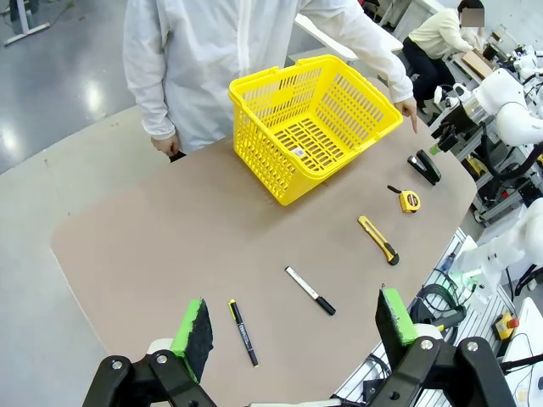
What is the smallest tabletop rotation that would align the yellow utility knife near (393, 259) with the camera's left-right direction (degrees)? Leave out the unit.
54
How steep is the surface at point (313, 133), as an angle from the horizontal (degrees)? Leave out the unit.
1
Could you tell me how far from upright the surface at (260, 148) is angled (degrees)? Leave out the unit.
8
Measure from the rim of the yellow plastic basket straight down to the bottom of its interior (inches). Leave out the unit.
7.2
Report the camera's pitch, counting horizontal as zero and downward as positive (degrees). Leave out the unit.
57
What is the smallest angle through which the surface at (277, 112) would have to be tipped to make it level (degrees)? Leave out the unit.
82
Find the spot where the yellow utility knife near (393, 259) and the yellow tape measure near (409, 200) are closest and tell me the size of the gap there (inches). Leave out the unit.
4.8
